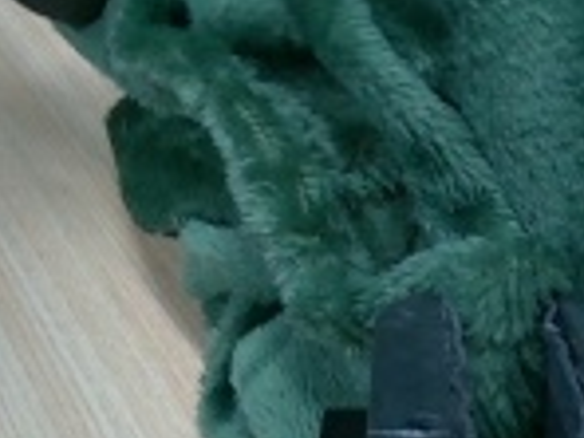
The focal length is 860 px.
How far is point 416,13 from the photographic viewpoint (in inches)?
4.41

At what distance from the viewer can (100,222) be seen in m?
0.212

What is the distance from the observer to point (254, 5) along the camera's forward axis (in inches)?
5.09

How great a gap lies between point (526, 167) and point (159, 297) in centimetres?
11.2

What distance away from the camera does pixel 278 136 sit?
0.114 meters

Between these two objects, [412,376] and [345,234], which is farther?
[345,234]

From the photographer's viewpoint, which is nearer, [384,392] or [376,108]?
[384,392]

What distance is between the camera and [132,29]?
15.9 cm

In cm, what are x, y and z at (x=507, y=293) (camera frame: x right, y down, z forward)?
(2.5, 0.8, 9.5)

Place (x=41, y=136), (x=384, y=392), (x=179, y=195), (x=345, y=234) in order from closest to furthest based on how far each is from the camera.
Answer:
(x=384, y=392) → (x=345, y=234) → (x=179, y=195) → (x=41, y=136)

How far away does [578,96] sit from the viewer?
0.317ft

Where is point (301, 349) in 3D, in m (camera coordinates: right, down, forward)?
(0.002, 0.017, 0.115)

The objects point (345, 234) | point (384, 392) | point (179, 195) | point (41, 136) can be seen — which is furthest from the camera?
point (41, 136)

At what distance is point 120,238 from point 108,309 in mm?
20

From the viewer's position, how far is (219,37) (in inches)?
5.32

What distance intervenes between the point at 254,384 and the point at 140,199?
7.6cm

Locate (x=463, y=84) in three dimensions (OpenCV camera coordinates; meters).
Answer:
(0.021, -0.016, 0.103)

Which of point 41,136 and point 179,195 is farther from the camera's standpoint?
point 41,136

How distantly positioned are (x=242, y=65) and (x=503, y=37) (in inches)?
1.64

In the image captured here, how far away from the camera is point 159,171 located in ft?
0.592

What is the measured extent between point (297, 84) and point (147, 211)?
74 millimetres

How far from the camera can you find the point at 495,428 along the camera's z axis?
91 mm
